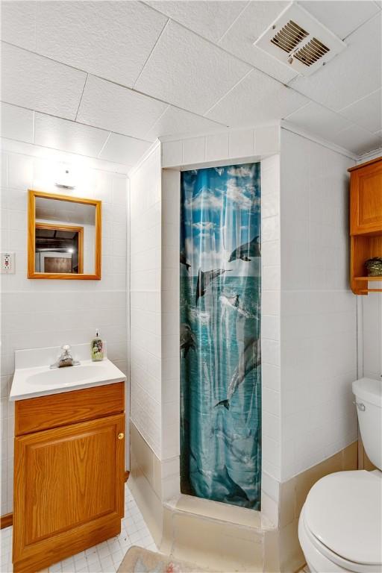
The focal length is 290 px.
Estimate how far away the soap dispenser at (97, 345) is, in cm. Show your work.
Edges: (96, 329), (98, 361)
Physical span: about 22.1 cm
Span in pixels = sqrt((98 - 96)^2 + (361 - 329)^2) = 32 px
Distance = focal length * physical span / span in pixels = 290 * 22.1 / 32 = 200.3 cm
